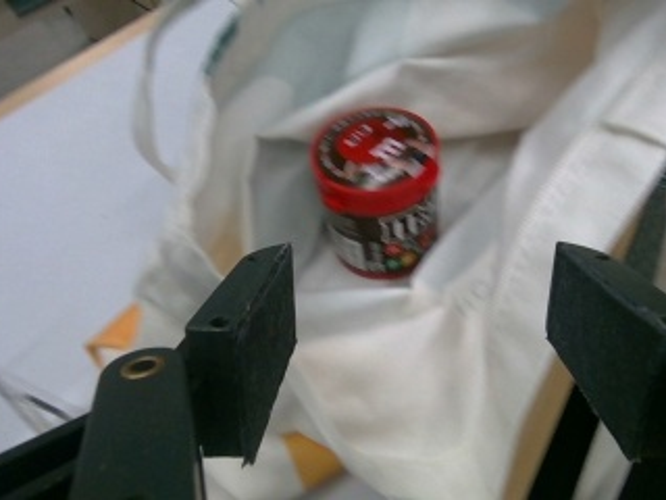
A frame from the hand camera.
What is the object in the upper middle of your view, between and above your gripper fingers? It is a small round M&M's candy tub with a red lid.
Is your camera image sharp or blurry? Somewhat blurry.
Depth of the jar at pixel (375, 188) from the viewer? Report lengths in mm. Number only. 206
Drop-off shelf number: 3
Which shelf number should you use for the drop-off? The drop-off should go on shelf number 3.
Depth estimate for the surface at (136, 467), please. Report lengths in mm. Number only. 50
Find out if the surface at (440, 234) is farther than 100 millimetres from the camera
True or false? True
How far away from the viewer does the cloth at pixel (425, 313) sit? Report lengths in mm. Number only. 203
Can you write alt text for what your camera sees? A robot gripper reaches toward a red-lidded candy tub resting in a white fabric bag.
